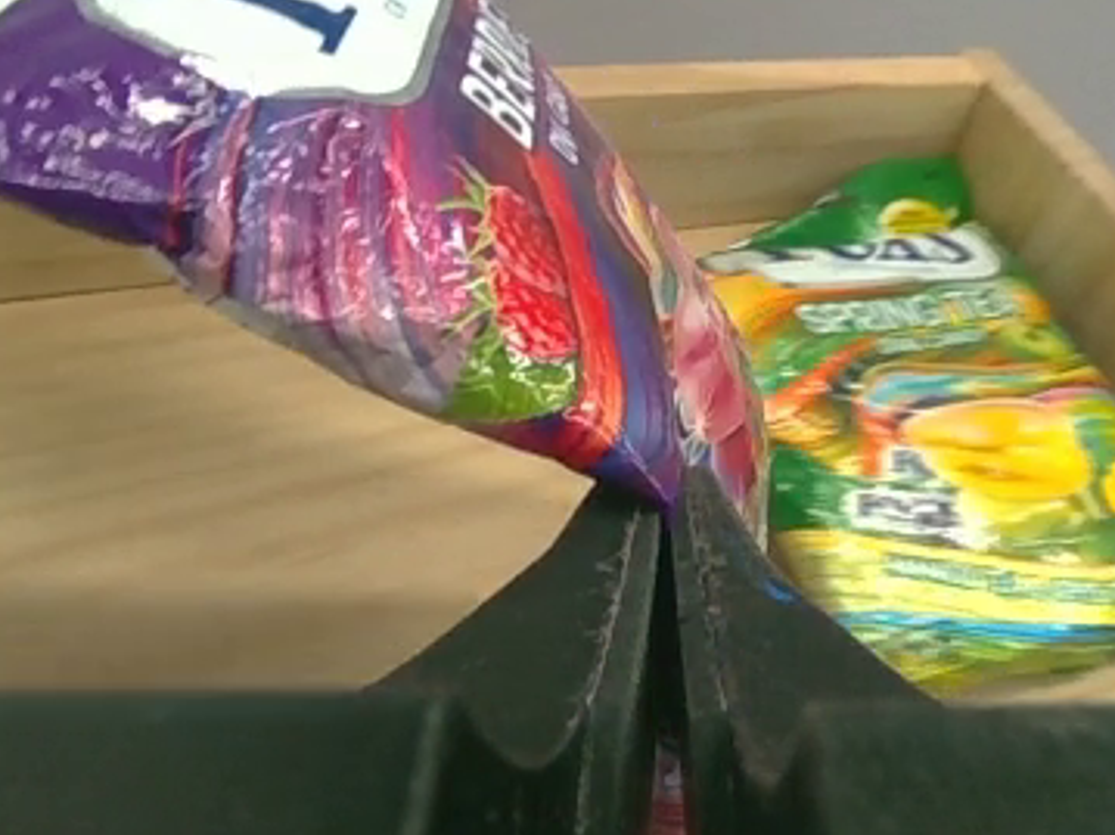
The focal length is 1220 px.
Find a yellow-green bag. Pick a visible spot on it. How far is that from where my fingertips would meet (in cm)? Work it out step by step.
Where the fingertips would meet: at (666, 484), depth ≈ 14.9 cm
Yellow-green bag: at (967, 436), depth ≈ 29.2 cm
Forward = object depth - fingertip depth = 29.2 - 14.9 = 14.3 cm
Right of the fingertips ≈ 7.1 cm
Down from the fingertips ≈ 0.6 cm
Distance = √(forward² + right² + down²) = √(14.3² + 7.1² + 0.6²) = 16.0 cm
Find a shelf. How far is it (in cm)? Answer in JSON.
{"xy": [82, 482], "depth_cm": 26.1}
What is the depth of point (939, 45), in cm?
51.9
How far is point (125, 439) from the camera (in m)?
0.271
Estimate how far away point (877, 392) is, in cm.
29.5
